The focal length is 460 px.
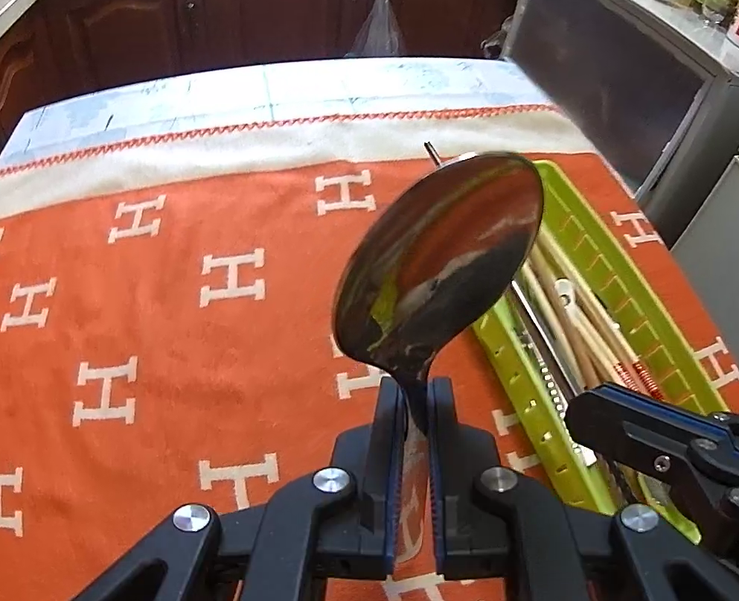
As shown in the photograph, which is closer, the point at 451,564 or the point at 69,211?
the point at 451,564

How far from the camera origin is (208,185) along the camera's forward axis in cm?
36.1

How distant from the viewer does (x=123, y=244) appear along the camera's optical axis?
12.71 inches

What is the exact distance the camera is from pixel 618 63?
0.674 metres

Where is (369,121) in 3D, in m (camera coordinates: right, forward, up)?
(-0.002, 0.424, 0.173)

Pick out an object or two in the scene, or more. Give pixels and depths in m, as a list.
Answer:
- cloth [132, 334]: 0.281 m
- spoon [441, 267]: 0.080 m

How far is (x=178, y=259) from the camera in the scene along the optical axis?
31.7 cm

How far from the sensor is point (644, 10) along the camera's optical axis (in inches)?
21.79

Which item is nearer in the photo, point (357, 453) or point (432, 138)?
point (357, 453)

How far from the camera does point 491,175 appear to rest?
2.79 inches

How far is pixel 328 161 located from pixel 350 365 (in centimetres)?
19.0

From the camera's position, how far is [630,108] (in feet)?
2.236

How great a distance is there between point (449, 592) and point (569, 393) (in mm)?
134

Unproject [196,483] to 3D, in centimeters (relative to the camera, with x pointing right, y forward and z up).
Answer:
(-9.8, 23.2, -10.3)

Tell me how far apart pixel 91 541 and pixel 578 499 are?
0.271 metres

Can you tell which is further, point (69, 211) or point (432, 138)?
point (432, 138)

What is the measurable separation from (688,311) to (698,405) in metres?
0.115

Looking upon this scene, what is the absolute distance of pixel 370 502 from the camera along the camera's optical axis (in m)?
0.081
